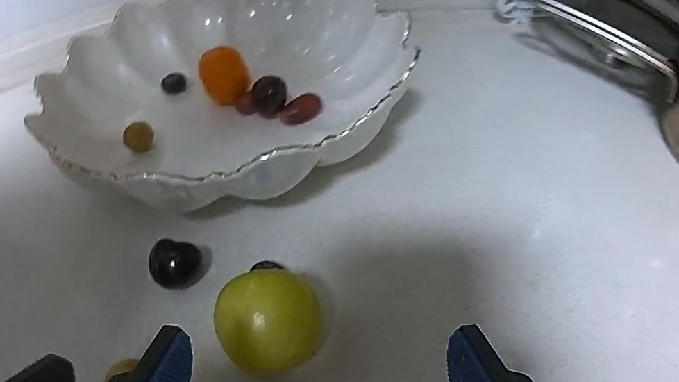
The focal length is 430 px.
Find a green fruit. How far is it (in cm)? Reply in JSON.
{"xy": [269, 310], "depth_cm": 16.9}
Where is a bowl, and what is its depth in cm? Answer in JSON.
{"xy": [326, 44], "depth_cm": 35.1}
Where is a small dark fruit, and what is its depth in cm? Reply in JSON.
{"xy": [172, 263], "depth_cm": 21.4}
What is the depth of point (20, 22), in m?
0.371
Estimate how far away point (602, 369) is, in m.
0.181
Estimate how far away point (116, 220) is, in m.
0.262
